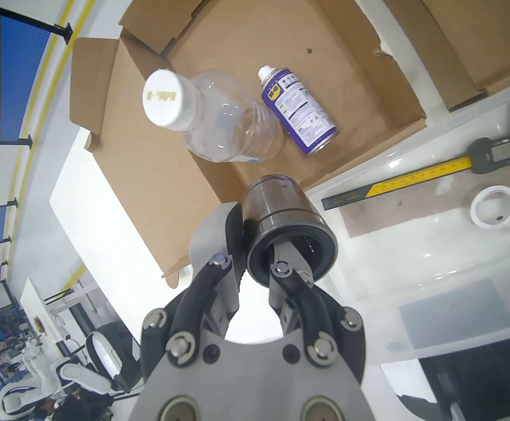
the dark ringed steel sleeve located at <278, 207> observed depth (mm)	119
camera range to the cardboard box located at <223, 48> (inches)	10
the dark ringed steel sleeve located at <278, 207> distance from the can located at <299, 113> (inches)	5
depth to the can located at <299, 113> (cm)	20
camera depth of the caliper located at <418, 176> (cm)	20
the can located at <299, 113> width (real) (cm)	4
